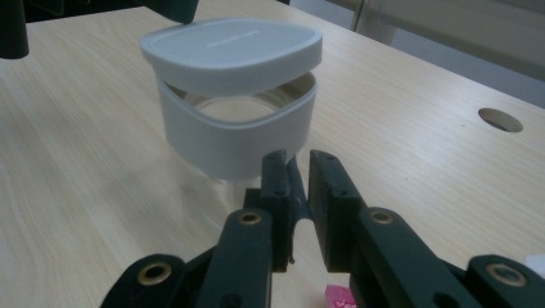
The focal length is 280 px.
Estimate the distance that separates the surface at [450, 32] and the surface at [108, 125]. (Unit: centimeters)

160.8 centimeters

From this vantage point, how far off is the surface at [219, 208]? (Unit: centimeters)

20.8 centimeters

camera to the surface at [108, 125] distance pls
(Unit: centimeters)

26.1 centimeters

quick q: the surface at [192, 172] under 30 centimeters from the cam?

Yes

Determine whether the surface at [49, 280] is positioned farther from the camera than the surface at [280, 243].

Yes

What distance is the surface at [361, 73] from the camera at? (Unit: centimeters)

38.6 centimeters

Let me know the depth of the surface at [450, 32]. (Unit: centimeters)

135.9 centimeters

How long would a straight line from the surface at [192, 172] to the surface at [49, 280] be? (Unit: centimeters)

11.0 centimeters

